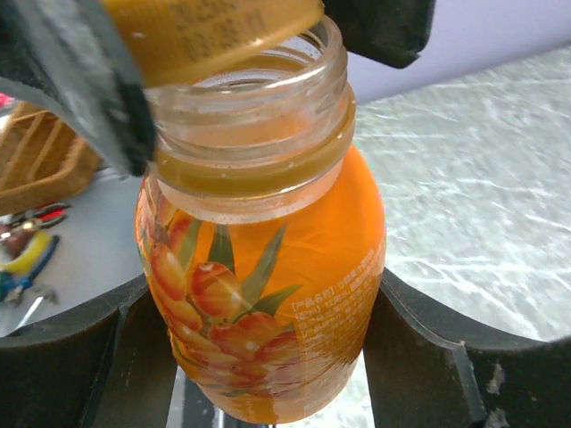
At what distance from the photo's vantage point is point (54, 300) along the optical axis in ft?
2.204

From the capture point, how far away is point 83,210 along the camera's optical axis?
2.584ft

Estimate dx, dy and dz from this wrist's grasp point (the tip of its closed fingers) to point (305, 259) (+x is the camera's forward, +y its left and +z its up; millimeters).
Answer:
(-76, -8, 9)

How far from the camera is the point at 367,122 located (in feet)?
2.293

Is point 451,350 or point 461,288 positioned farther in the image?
point 461,288

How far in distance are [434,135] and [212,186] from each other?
2.095ft

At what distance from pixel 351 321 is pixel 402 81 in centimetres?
70.9

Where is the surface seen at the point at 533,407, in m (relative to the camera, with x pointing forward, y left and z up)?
(0.045, -0.030, -0.023)

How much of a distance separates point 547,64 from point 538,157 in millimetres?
214

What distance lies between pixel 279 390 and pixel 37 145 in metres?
1.029

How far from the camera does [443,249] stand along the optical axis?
51.9 centimetres

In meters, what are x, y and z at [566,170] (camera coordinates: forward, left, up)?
(0.530, -0.390, 0.060)

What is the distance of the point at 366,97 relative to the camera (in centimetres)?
73.3

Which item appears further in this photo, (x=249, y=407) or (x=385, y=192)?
(x=385, y=192)

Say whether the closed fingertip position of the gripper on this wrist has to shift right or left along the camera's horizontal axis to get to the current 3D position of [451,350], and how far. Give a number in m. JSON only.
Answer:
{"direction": "right", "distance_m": 0.030}

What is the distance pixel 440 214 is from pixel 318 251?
20.53 inches

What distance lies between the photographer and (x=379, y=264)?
91 mm

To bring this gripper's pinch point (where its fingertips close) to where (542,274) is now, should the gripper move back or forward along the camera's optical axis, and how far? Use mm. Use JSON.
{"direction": "forward", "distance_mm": 313}

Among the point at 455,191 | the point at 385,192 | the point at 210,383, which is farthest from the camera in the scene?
the point at 385,192

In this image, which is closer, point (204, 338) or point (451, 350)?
point (451, 350)

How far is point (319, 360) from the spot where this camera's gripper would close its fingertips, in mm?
62

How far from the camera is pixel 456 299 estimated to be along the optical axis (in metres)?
0.477

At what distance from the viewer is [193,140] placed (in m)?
0.064

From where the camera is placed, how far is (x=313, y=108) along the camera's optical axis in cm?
6.4

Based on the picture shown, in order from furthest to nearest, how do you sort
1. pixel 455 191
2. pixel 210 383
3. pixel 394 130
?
1. pixel 394 130
2. pixel 455 191
3. pixel 210 383

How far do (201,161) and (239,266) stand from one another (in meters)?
0.020

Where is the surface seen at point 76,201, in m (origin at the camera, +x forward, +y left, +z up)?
(0.814, 0.440, 0.025)
